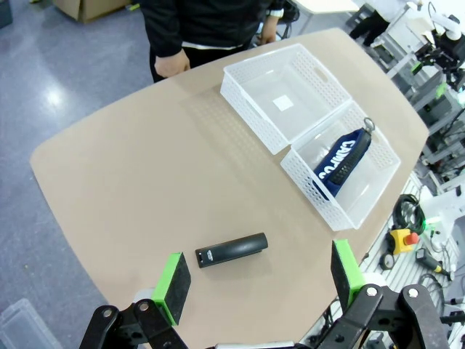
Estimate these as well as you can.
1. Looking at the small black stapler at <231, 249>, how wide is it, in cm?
Approx. 3 centimeters.
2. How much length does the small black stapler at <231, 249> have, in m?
Approx. 0.12 meters.
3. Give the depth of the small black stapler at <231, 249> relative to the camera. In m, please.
Approx. 0.42 meters.
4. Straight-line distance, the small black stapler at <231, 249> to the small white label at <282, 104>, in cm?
Approx. 40 centimeters.
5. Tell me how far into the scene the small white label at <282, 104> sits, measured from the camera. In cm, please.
Approx. 64 centimeters.
